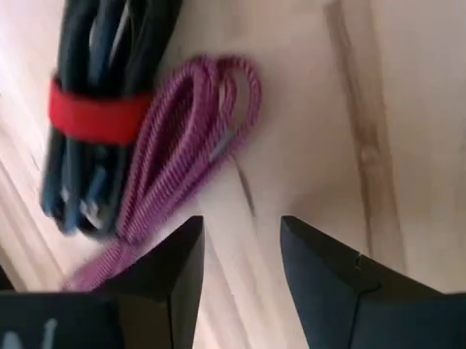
Say the move that gets the fingers lined up with the red strap. Answer in a sentence. -> The offset is 48 millimetres left and 39 millimetres up.
please estimate depth for the red strap
Answer in a sentence. -> The camera is 97 millimetres from the red strap.
